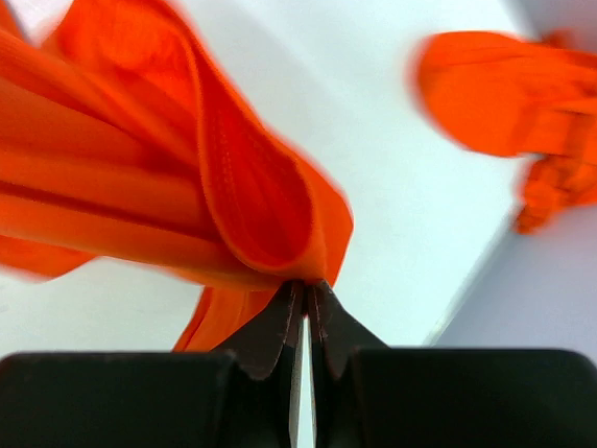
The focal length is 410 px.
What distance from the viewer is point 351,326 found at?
0.09 metres

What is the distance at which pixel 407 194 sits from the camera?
0.39 metres

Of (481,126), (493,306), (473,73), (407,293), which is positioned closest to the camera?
(473,73)

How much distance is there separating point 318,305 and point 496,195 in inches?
15.66

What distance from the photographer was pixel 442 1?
0.34 metres

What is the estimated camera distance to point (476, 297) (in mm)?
495

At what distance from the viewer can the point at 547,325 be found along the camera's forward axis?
0.47m

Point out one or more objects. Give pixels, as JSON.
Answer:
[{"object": "shirt", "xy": [183, 185]}]

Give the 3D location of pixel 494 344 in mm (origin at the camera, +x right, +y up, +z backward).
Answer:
(244, -150, -506)

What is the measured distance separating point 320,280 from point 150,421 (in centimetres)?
10.7

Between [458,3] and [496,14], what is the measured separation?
0.05 meters

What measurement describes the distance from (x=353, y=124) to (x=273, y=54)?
0.09 meters

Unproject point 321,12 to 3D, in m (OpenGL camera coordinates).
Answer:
(0.017, 0.157, -0.303)

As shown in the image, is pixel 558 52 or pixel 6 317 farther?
pixel 558 52

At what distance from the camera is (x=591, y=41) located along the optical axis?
1.381 feet

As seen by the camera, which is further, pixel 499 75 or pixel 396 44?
pixel 499 75

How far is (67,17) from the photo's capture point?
0.684 ft

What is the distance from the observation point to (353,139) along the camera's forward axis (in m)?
0.35
